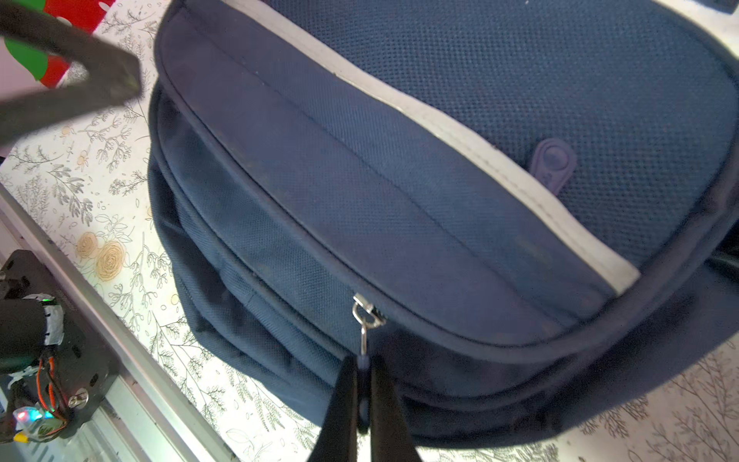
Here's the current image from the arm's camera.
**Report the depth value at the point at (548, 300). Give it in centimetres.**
The depth is 7.7 centimetres.

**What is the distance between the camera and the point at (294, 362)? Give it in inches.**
That's 4.6 inches.

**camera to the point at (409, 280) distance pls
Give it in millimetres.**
Around 83 millimetres.

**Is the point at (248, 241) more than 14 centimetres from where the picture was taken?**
No.

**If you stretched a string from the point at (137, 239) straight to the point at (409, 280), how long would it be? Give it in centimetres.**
~30.6 centimetres

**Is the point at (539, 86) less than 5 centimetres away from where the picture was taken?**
No.

